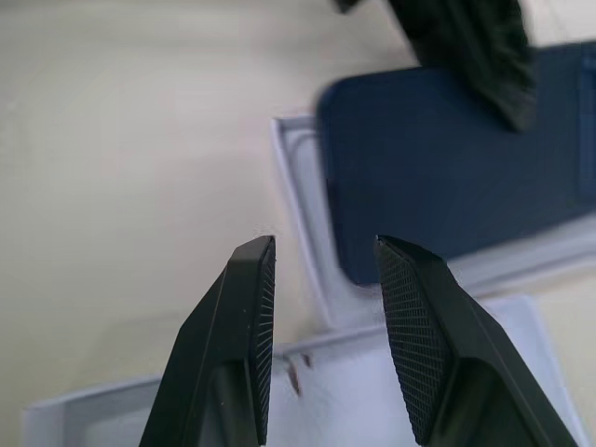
Estimate depth: the point at <445, 382>. I need it in cm. About 6.0 centimetres.
If you stretched a string from the point at <315, 356> straight to the point at <292, 390>, how long would it be? I need it in cm. About 1.4 centimetres.
camera to the point at <315, 356> longer than camera to the point at <457, 289>? Yes.
Given the point at <411, 349> and the point at <292, 390>, return the one farther from the camera. The point at <292, 390>.
